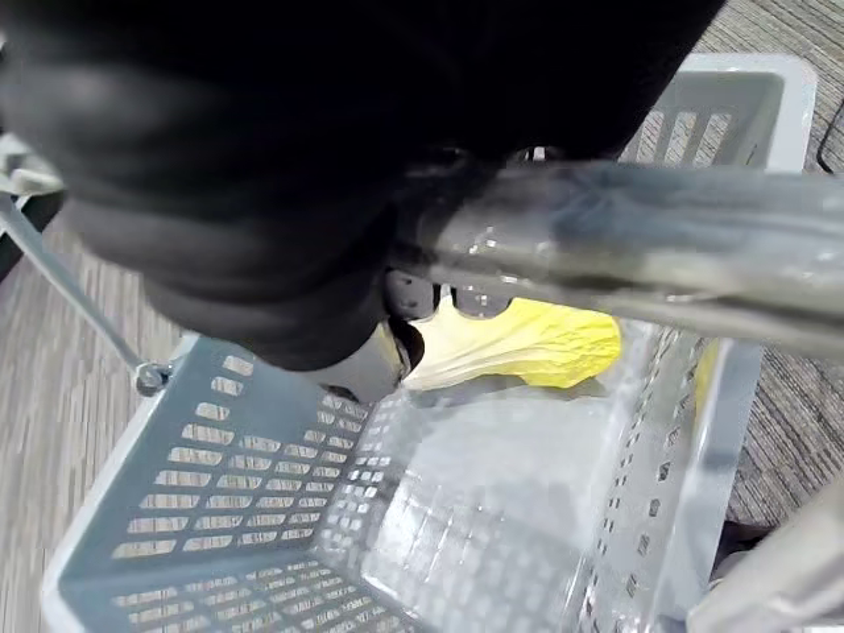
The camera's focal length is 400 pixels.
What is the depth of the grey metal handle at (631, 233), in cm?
6.0
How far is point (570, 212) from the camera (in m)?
0.06
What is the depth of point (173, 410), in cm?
24.5
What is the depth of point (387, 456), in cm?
37.6
